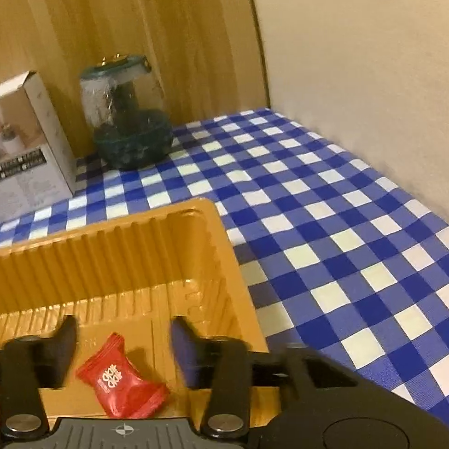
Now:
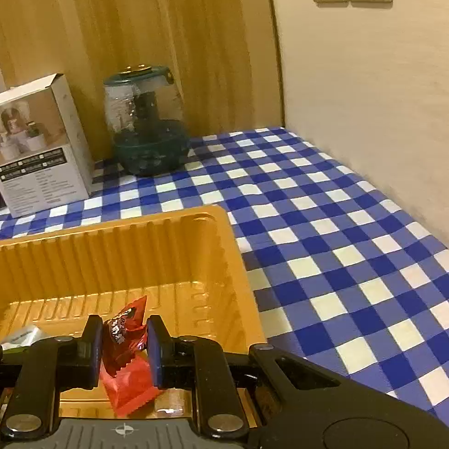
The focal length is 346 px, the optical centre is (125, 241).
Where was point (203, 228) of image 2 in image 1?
[191, 224]
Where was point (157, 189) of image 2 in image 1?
[143, 182]
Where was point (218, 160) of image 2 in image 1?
[203, 147]
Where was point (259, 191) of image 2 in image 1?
[249, 177]
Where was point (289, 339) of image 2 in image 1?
[292, 335]
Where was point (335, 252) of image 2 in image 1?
[332, 237]
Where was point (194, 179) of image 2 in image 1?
[180, 169]
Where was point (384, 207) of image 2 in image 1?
[380, 185]
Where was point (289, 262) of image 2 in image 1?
[286, 252]
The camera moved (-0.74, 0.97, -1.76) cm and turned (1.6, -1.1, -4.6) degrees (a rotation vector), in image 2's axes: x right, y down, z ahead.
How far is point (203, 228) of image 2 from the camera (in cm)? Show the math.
In image 1: (191, 224)
Lens distortion: small
With the camera's turn undone = (191, 224) rotated by (-1.6, 1.1, 4.6) degrees = (199, 239)
Disparity in y = 239 - 228 = 11 px
Pixels from centre = 239 - 241 = -2 px
Depth = (focal length * move down - pixels from centre * move ahead) / disparity = (346 * 0.97 - (-2) * (-1.76)) / 11 = (335.62 - 3.52) / 11 = 332.1 / 11 = 30.2 cm
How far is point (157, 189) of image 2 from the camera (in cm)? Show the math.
In image 1: (143, 182)
Lens distortion: small
With the camera's turn undone = (143, 182) rotated by (-1.6, 1.1, 4.6) degrees = (154, 194)
Disparity in y = 194 - 189 = 5 px, too small to triangulate
Depth ~ 50.1 cm
